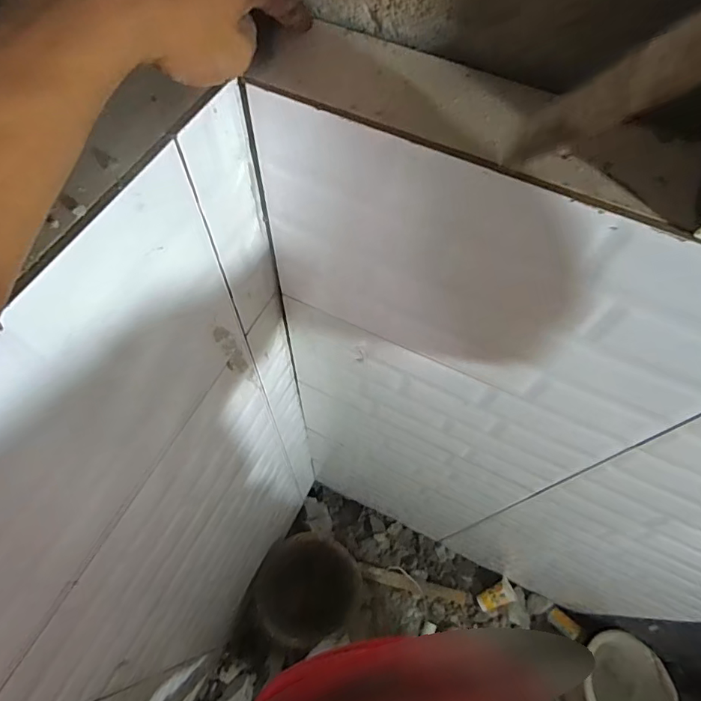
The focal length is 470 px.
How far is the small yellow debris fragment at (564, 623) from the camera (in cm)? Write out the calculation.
Endpoints: (549, 611), (579, 637)
Actual size ≈ 10.8 cm
Size in the image = √((579 - 549)² + (637 - 611)²) = 40 px
Distance from the camera = focal length × actual size / size in the image = 470 × 10.8 / 40 = 126.9 cm
